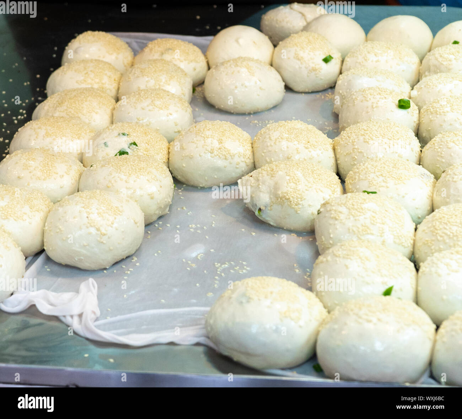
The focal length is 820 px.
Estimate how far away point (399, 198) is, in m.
0.688
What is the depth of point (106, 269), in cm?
68.2
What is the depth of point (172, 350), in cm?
59.9
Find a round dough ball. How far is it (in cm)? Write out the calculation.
Location: (266, 322)
Endpoints: (206, 321), (320, 323)
Size in pixels = sqrt((320 - 206)^2 + (323 - 321)^2) = 114 px
Actual size: about 7.9 cm
Distance = focal length * actual size / size in pixels = 820 * 7.9 / 114 = 56.8 cm
